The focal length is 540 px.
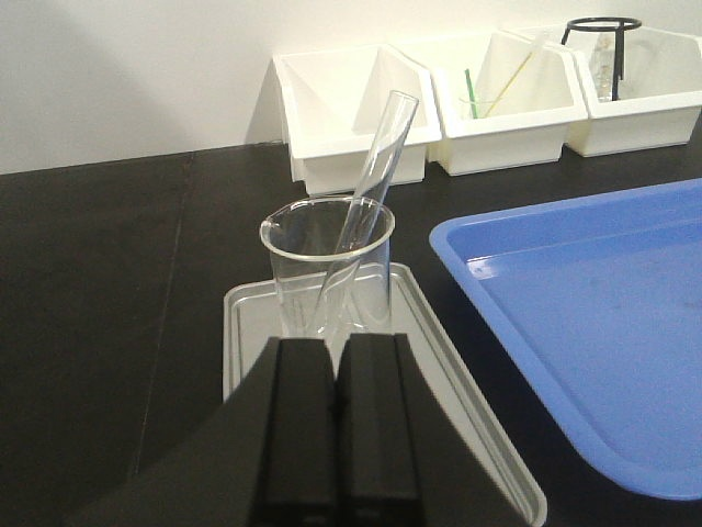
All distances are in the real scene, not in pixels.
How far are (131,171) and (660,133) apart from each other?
621 millimetres

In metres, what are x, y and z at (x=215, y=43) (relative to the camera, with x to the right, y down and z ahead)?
(-0.157, -0.251, 0.692)

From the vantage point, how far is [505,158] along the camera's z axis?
0.59m

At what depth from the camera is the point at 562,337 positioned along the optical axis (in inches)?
14.21

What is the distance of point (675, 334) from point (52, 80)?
28.06 inches

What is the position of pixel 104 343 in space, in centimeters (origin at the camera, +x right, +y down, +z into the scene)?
(-16.5, 7.2, 38.4)

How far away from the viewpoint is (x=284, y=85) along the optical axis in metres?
0.58

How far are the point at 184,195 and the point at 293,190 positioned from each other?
0.12 meters

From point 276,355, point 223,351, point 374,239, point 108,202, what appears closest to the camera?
point 276,355

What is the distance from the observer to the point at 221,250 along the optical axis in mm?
494

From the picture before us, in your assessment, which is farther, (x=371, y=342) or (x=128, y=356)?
(x=128, y=356)

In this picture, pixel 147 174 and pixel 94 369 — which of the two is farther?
pixel 147 174

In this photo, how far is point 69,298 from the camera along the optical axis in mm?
440

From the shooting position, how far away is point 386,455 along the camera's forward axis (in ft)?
0.25

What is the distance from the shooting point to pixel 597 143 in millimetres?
599

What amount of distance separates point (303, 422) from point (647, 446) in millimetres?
266

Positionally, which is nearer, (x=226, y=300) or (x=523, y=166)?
(x=226, y=300)

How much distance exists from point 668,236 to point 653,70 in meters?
0.32

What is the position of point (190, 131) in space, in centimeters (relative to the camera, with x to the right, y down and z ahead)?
(-20.2, -14.9, 73.9)

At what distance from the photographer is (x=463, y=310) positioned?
0.39 metres

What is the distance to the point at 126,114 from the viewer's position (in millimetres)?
717

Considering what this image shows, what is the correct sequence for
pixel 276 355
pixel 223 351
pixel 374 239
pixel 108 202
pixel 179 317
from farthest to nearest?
pixel 108 202, pixel 179 317, pixel 223 351, pixel 374 239, pixel 276 355

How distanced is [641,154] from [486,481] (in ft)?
2.12
